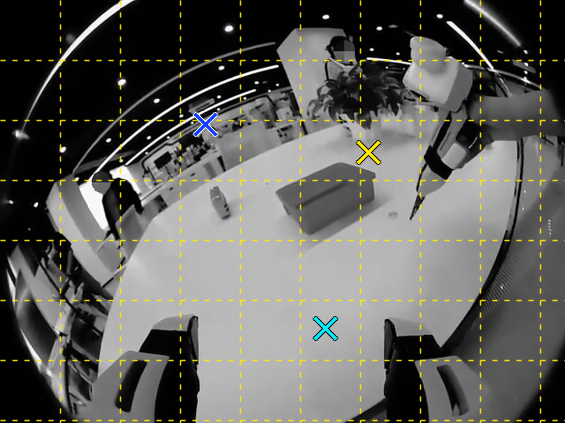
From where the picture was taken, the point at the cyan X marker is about 18.8 cm away.
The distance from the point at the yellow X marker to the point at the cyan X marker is 56.4 cm.
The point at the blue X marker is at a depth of 407.9 cm.
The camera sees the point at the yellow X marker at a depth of 55.3 cm.
